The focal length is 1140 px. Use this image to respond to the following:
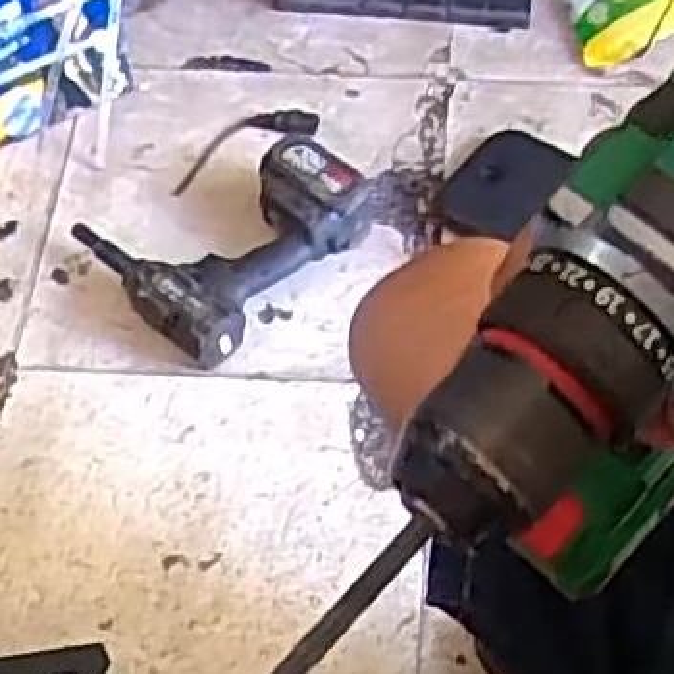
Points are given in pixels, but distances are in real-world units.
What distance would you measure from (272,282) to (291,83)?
29.5 centimetres

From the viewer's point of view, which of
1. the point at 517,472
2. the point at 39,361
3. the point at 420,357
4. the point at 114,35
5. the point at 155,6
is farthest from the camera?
the point at 155,6

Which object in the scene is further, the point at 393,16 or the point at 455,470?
the point at 393,16

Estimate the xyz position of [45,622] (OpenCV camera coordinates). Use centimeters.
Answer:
(-24.9, 24.4, 97.1)

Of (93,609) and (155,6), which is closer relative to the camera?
(93,609)

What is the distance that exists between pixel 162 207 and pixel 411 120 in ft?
0.941

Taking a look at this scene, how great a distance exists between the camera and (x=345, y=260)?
115.4 cm

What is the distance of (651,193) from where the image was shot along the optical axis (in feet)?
0.817

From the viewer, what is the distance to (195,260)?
1.153 metres

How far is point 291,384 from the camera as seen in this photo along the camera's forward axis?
108.7 centimetres

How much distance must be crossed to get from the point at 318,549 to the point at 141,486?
17.5 centimetres

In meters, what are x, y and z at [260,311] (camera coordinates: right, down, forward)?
(-0.073, -0.024, 1.121)

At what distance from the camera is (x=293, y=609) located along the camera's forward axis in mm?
956

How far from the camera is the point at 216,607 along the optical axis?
0.967 m

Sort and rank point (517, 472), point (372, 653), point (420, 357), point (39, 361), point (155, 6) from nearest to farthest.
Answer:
point (517, 472)
point (420, 357)
point (372, 653)
point (39, 361)
point (155, 6)

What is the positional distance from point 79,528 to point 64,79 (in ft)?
1.637

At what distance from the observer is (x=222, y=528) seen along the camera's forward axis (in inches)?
39.55

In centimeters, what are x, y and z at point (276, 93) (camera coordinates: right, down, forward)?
(-6.6, -26.7, 129.8)

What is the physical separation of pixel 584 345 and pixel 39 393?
0.909m

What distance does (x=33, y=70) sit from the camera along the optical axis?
1.218 meters

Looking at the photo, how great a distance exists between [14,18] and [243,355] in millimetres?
403

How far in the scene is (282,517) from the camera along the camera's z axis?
100.6 cm

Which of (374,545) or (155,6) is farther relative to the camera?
(155,6)
